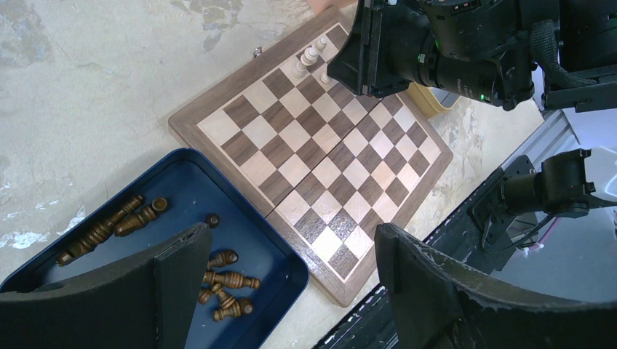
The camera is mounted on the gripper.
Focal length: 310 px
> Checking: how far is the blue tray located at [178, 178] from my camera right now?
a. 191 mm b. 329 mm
b
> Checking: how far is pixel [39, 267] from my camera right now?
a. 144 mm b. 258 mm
b
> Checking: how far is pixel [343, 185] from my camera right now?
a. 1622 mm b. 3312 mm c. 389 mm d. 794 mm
c
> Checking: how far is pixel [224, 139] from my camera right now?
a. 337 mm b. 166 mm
a
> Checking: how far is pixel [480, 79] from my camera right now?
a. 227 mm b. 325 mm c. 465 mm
a
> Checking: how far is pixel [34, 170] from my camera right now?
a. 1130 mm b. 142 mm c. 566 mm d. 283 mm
d
